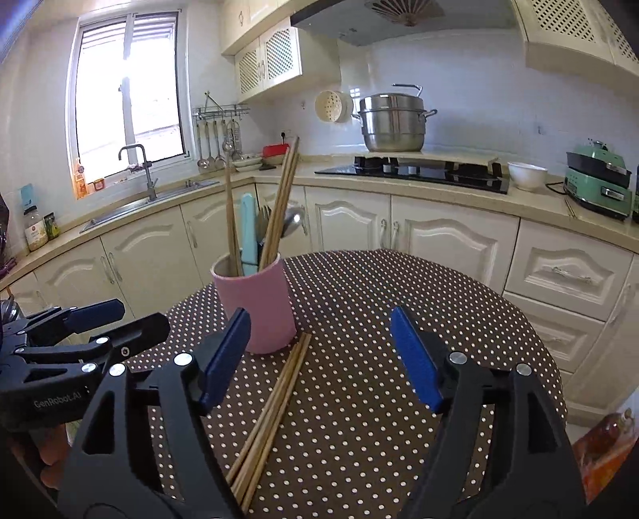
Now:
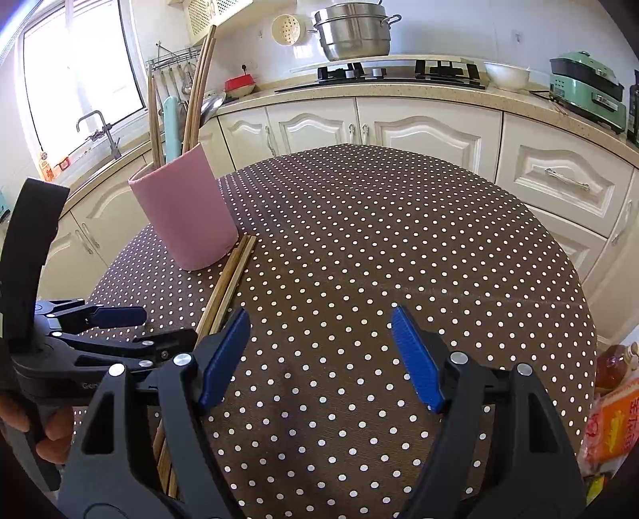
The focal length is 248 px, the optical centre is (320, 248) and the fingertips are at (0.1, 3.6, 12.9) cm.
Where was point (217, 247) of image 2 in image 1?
[279, 339]
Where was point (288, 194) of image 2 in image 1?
[335, 294]
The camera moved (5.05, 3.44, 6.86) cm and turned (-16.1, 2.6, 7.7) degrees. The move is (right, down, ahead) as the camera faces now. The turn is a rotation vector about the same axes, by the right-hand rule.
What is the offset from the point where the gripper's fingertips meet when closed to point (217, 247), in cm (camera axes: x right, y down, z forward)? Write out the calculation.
In image 1: (279, 339)
Lens distortion: too large to triangulate
Depth ≈ 23.4 cm
Right of the camera ≈ -10.4 cm
Down from the camera ≈ -0.1 cm
From the fingertips = (right, down, depth) - fingertips = (-10.4, -0.1, 23.4) - (0.1, 3.6, 12.9) = (-10.5, -3.7, 10.5) cm
If I closed now, would that point be between the fingertips? no
